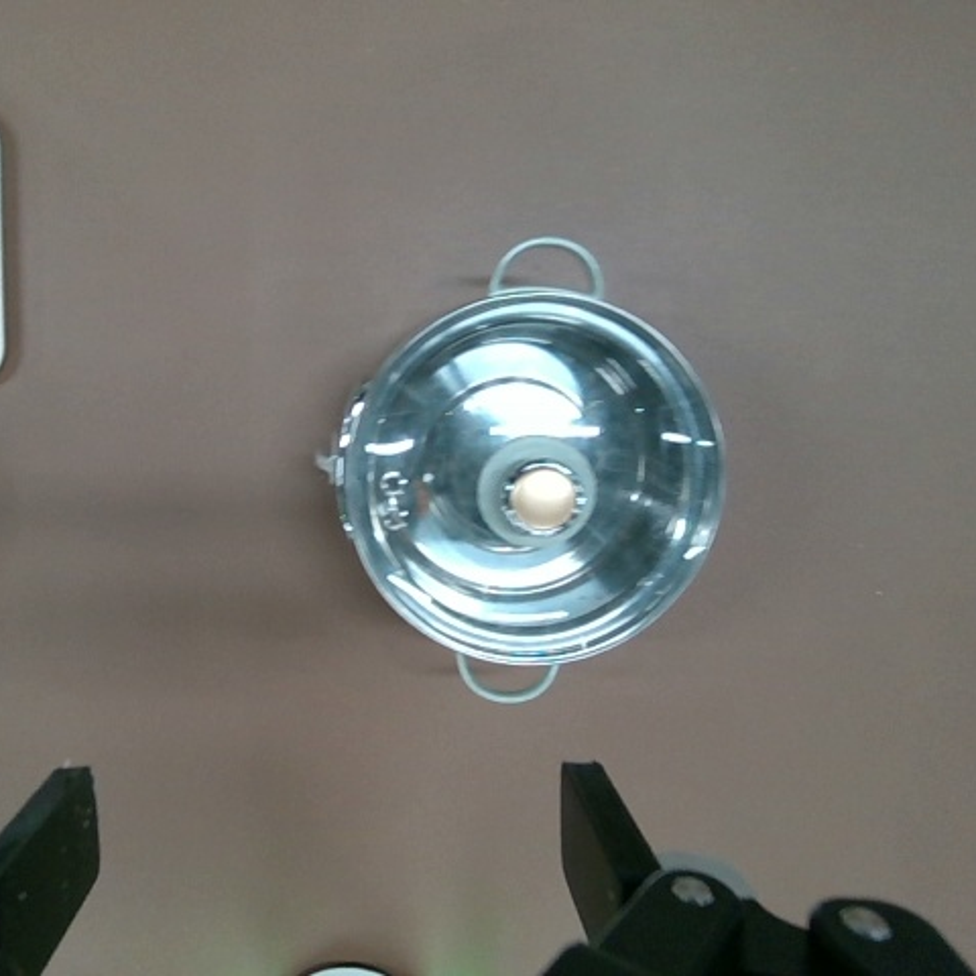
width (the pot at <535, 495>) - 24.2 cm.
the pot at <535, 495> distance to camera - 45.5 cm.
